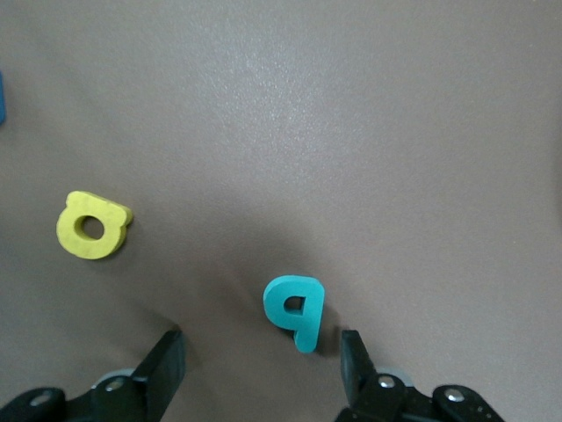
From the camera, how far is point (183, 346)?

5.9 in

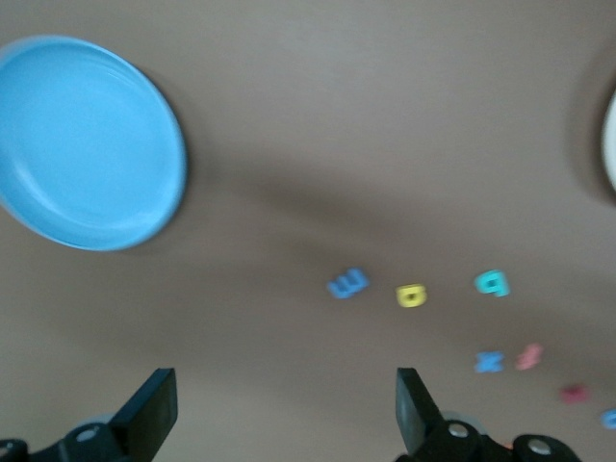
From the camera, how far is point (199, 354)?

17.9 in

